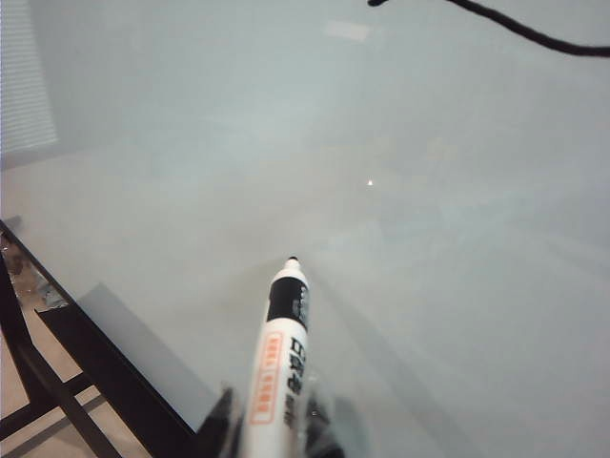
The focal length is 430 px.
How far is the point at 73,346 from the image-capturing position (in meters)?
0.458

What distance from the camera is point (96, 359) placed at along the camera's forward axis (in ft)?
1.472

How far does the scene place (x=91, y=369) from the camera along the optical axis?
438 mm
